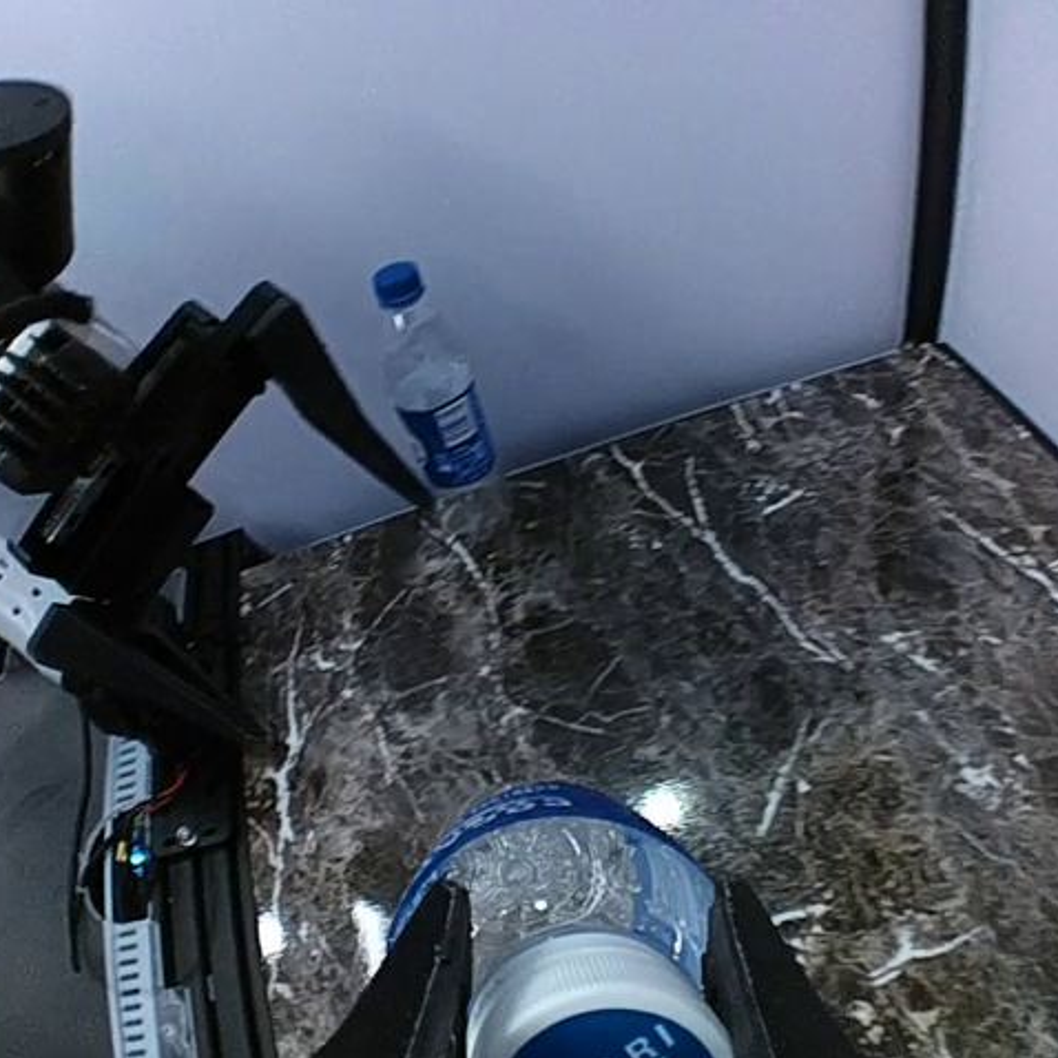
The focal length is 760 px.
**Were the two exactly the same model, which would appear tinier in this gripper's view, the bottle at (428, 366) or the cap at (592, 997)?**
The bottle.

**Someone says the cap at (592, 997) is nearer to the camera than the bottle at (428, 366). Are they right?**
Yes.

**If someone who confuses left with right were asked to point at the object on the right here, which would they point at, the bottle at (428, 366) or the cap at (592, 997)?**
The bottle.

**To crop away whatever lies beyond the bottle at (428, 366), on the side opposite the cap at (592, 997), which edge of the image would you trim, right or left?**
Left.

